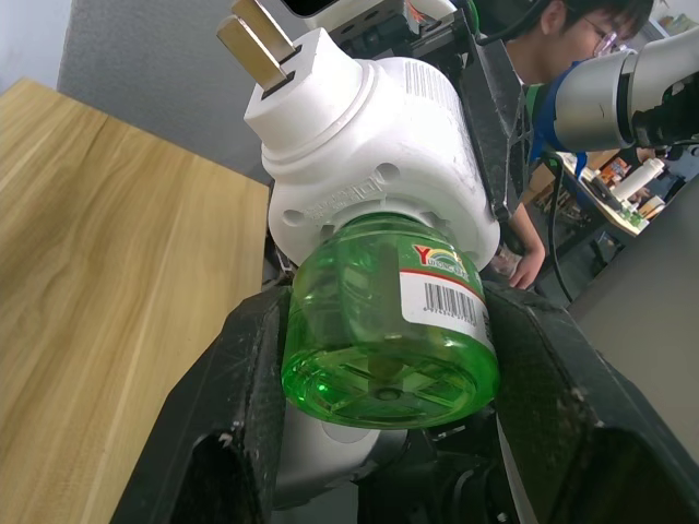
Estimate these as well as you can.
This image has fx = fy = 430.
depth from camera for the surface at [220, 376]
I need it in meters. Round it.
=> 0.06 meters
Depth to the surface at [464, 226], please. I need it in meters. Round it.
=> 0.10 meters
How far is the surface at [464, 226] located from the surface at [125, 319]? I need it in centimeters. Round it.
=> 32 centimeters
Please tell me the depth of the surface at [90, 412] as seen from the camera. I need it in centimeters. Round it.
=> 28 centimeters
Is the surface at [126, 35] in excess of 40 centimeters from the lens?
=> Yes
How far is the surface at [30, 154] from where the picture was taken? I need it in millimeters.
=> 395 millimeters
